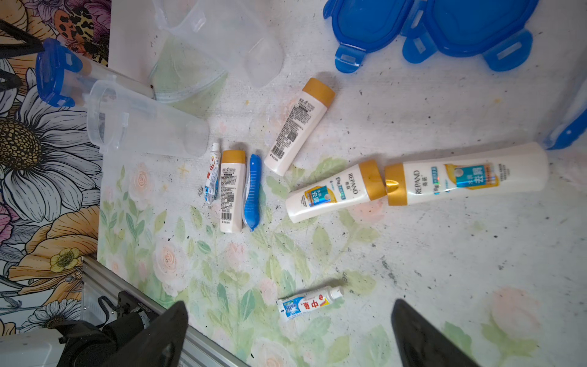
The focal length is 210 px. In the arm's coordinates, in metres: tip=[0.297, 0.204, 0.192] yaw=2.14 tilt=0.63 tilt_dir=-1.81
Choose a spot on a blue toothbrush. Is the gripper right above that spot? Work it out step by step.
Blue toothbrush: pixel (251, 204)
Where the gripper would land: (355, 232)
Error right in the picture ≈ -0.147 m
Error up in the picture ≈ 0.028 m
Picture right, in the arm's axes = (cos(yaw), sin(yaw)) = (cos(2.14), sin(2.14)) = (-0.539, 0.842)
Picture up, in the arm's axes = (-sin(yaw), cos(yaw)) = (-0.842, -0.539)
Move = error right * picture right + error up * picture up = -0.147 * (-0.539, 0.842) + 0.028 * (-0.842, -0.539) = (0.056, -0.139) m
Target = tip + move = (0.297, 0.204) + (0.056, -0.139) = (0.353, 0.065) m
Distance to move = sqrt(0.056^2 + (-0.139)^2) = 0.150 m
Lined up (within 0.02 m)? 0.150 >= 0.02, so no
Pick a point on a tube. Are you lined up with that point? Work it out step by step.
Tube: pixel (510, 170)
Where the gripper would land: (355, 232)
Error right in the picture ≈ 0.130 m
Error up in the picture ≈ 0.068 m
Picture right, in the arm's axes = (cos(yaw), sin(yaw)) = (cos(2.14), sin(2.14)) = (-0.539, 0.842)
Picture up, in the arm's axes = (-sin(yaw), cos(yaw)) = (-0.842, -0.539)
Move = error right * picture right + error up * picture up = 0.130 * (-0.539, 0.842) + 0.068 * (-0.842, -0.539) = (-0.127, 0.073) m
Target = tip + move = (0.297, 0.204) + (-0.127, 0.073) = (0.170, 0.277) m
Distance to move = sqrt((-0.127)^2 + 0.073^2) = 0.146 m
Lined up (within 0.02 m)? 0.146 >= 0.02, so no
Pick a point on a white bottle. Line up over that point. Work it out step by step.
White bottle: pixel (315, 100)
Where the gripper would land: (355, 232)
Error right in the picture ≈ -0.045 m
Error up in the picture ≈ 0.152 m
Picture right, in the arm's axes = (cos(yaw), sin(yaw)) = (cos(2.14), sin(2.14)) = (-0.539, 0.842)
Picture up, in the arm's axes = (-sin(yaw), cos(yaw)) = (-0.842, -0.539)
Move = error right * picture right + error up * picture up = -0.045 * (-0.539, 0.842) + 0.152 * (-0.842, -0.539) = (-0.104, -0.120) m
Target = tip + move = (0.297, 0.204) + (-0.104, -0.120) = (0.193, 0.084) m
Distance to move = sqrt((-0.104)^2 + (-0.120)^2) = 0.159 m
Already lined up (within 0.02 m)? 0.159 >= 0.02, so no
